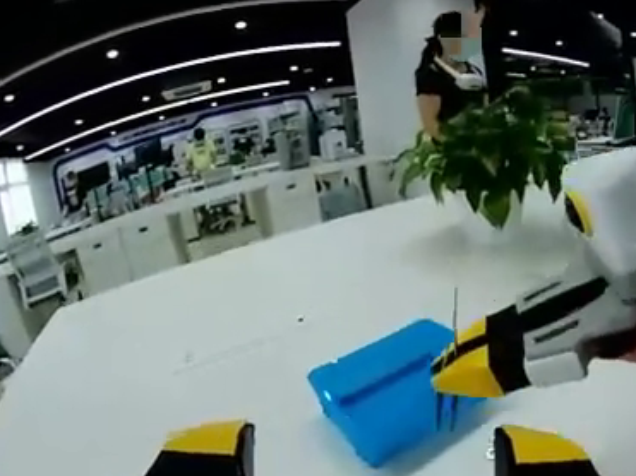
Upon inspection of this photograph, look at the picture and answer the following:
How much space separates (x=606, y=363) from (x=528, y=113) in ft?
1.675

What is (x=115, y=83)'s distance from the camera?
360.4 centimetres

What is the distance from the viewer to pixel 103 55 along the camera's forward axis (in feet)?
10.124

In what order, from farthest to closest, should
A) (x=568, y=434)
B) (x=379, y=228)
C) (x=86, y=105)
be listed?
(x=86, y=105) > (x=379, y=228) > (x=568, y=434)

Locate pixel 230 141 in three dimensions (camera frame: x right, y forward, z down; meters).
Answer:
(-1.328, 5.166, -1.426)

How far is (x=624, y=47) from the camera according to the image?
129.8 centimetres

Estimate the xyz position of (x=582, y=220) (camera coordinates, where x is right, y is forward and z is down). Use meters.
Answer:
(0.130, 0.146, -0.010)

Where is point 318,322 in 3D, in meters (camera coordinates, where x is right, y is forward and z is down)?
(-0.002, 0.578, 0.137)

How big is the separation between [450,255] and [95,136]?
571.7cm

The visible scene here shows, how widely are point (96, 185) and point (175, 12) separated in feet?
8.512

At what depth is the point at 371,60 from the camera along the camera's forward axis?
317.8 centimetres

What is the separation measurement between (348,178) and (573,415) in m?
3.960

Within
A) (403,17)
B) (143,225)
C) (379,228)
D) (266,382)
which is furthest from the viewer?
(403,17)

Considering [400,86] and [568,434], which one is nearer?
[568,434]

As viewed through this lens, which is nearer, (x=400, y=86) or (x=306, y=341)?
(x=306, y=341)

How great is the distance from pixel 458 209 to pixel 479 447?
86.6cm

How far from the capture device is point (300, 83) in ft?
17.515

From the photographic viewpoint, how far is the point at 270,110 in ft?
17.407

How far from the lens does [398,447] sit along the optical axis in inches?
11.53

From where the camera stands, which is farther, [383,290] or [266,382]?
[383,290]

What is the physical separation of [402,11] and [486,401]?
10.506 ft

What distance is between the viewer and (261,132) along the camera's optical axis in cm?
528.7

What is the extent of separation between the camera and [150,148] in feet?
16.226
